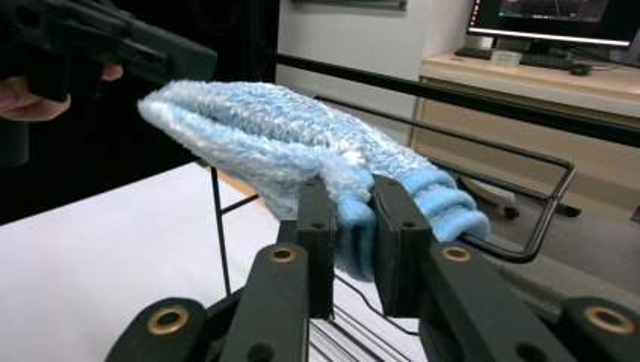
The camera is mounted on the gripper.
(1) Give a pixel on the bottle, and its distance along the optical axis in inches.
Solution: I can't find the bottle in this picture.
